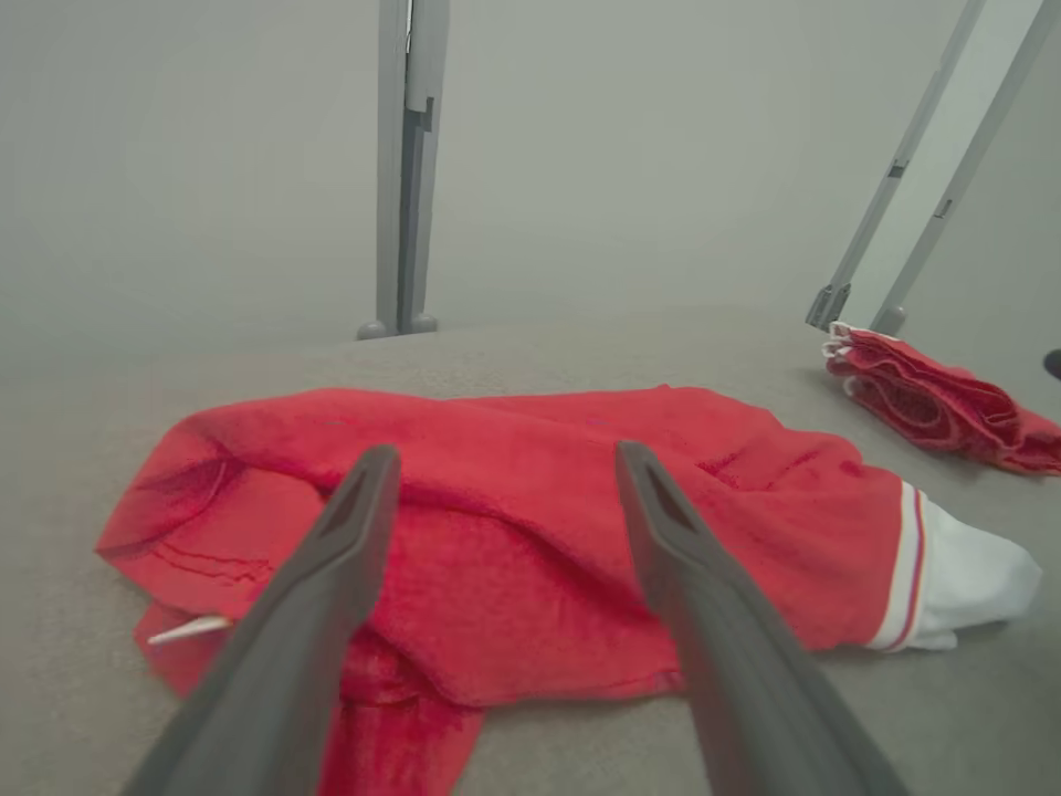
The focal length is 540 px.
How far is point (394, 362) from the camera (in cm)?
39.1
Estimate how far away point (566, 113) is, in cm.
67.9
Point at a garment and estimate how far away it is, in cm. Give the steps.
Location: (955, 412)
Edges: (927, 448), (963, 368)
Apparent size = √((963 - 927)² + (448 - 368)²) = 88 px
Real size ≈ 6.0 cm
Depth = focal length · real size / apparent size = 540 · 6.0 / 88 = 36.8 cm
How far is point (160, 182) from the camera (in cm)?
51.2
